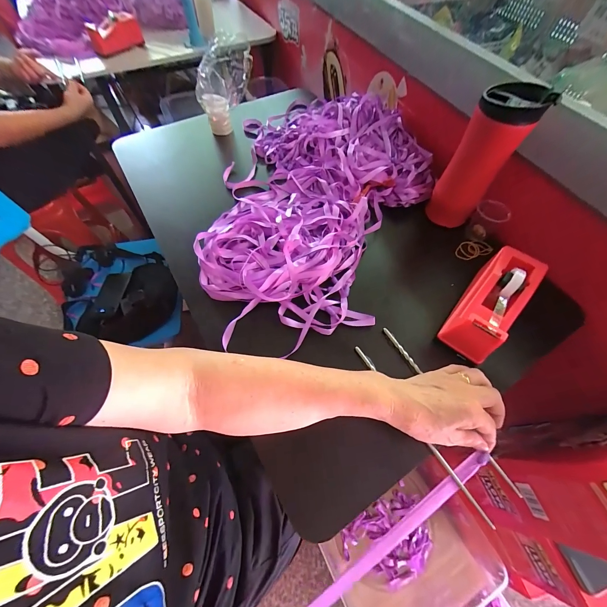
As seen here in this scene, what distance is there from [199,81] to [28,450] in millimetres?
621

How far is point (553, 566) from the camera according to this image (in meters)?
0.41

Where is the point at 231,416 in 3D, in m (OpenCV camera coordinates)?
(-0.074, 0.116, 0.276)

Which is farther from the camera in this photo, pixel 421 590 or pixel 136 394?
pixel 421 590

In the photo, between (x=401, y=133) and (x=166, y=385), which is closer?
(x=166, y=385)

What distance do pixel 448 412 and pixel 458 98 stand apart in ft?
3.53

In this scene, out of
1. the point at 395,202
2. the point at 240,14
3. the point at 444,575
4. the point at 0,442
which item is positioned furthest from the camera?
the point at 240,14

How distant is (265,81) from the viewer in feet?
3.65

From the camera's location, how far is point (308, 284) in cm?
39.0

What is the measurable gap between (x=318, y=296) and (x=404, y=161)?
1.031 feet

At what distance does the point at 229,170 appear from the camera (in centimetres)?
52.8

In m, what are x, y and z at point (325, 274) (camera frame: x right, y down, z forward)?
(0.031, -0.042, 0.385)

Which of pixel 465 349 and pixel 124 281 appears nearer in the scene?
pixel 465 349

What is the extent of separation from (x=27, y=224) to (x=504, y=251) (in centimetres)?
113.5

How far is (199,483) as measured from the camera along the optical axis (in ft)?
1.11

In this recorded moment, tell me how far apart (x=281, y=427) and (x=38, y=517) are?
7.36 inches

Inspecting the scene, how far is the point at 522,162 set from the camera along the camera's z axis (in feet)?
1.27

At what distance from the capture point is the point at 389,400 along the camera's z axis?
0.903 ft

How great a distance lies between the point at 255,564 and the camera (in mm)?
382

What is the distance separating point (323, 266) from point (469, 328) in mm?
198

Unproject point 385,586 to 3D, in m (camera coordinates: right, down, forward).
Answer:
(0.187, 0.643, 0.608)

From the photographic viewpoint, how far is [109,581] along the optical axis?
186 millimetres

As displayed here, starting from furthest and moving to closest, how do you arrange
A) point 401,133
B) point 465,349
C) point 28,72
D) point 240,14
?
point 240,14 → point 28,72 → point 401,133 → point 465,349
